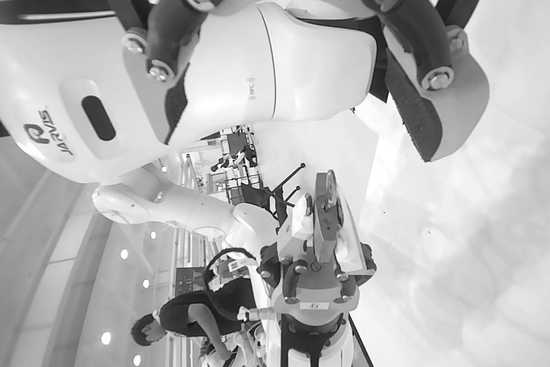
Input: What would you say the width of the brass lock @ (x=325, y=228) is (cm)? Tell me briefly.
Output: A gripper closing on the brass lock @ (x=325, y=228) needs an opening of about 1.4 cm.
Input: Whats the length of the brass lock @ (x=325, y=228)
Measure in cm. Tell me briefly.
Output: In real life, the brass lock @ (x=325, y=228) is about 5.3 cm long.
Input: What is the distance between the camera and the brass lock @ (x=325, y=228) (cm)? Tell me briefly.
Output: The brass lock @ (x=325, y=228) sits 13.0 cm from the camera.
